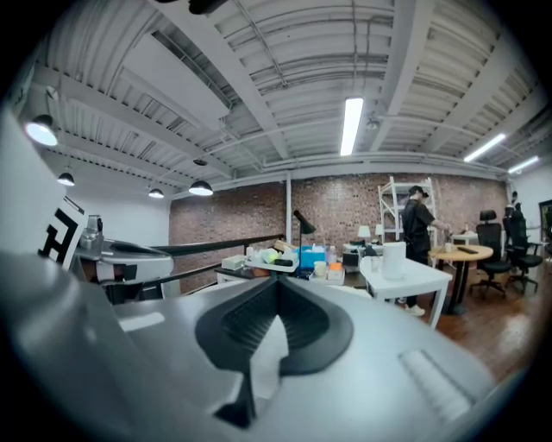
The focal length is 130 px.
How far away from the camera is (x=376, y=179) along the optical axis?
2.53 m

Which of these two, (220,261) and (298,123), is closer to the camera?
(298,123)

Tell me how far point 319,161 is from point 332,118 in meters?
1.16

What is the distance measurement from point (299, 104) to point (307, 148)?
4.087 feet

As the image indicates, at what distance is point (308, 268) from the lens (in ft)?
3.52

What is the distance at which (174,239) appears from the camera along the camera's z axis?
4.71 metres

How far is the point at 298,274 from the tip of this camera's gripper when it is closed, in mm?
874

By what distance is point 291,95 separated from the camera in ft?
4.90

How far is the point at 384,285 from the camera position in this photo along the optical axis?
57.5 centimetres

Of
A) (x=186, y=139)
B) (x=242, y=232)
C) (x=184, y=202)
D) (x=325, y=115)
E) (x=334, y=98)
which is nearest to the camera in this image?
(x=334, y=98)

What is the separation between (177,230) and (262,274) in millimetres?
5619

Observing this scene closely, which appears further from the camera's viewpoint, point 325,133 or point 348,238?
point 348,238

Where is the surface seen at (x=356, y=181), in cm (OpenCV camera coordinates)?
(183.8, -77.0, 269.6)

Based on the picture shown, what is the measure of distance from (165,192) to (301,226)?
252.01 inches

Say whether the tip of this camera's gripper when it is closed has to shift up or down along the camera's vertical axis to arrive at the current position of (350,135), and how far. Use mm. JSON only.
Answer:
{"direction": "up", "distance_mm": 1168}

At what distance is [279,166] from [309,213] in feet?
4.43

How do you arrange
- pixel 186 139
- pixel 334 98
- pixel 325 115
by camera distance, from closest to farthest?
pixel 334 98
pixel 325 115
pixel 186 139

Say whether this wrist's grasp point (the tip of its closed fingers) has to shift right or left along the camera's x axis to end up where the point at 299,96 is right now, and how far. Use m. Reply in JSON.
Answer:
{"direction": "right", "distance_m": 0.334}

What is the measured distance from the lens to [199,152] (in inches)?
102.57

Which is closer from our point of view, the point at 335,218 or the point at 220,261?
the point at 335,218

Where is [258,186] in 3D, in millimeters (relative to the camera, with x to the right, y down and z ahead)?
(-540, -816, 3589)

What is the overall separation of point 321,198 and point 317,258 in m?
2.12

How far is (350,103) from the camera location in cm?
100.5

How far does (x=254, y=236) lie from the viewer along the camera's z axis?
342.1 centimetres

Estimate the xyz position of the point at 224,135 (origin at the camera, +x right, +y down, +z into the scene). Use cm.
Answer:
(-90.5, -135.4, 193.8)

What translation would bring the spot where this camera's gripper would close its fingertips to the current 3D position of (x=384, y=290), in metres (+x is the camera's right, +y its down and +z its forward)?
(0.602, 0.369, 0.434)

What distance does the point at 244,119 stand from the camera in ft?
6.34
